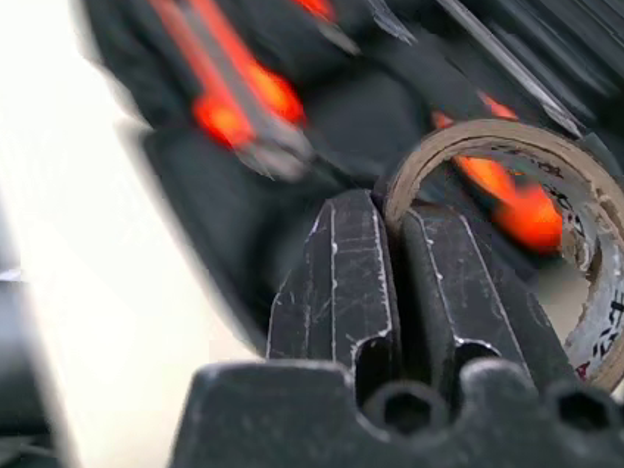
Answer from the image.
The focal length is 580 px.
Input: Tell me if point column 583, row 9 is nearer to the camera than 40 cm. Return a boolean.
Output: True
Input: Tell me if point column 356, row 168 is nearer to the camera than 40 cm. Return a boolean.
Output: True
Input: Tell me if point column 401, row 94 is nearer to the camera than 10 cm. Return a boolean.
Output: False
Input: Tell me if point column 405, row 186 is nearer to the camera than 20 cm. Return a boolean.
Output: True
Input: Tell me if point column 524, row 323 is nearer to the camera than 10 cm. Return a boolean.
Output: True
